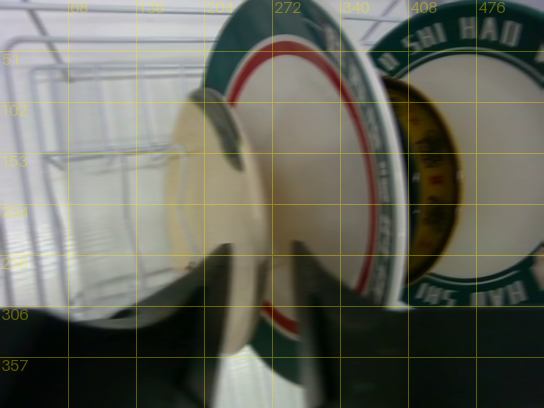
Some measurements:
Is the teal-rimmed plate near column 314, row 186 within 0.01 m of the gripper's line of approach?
no
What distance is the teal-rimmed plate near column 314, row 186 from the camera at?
Maybe 0.159 m.
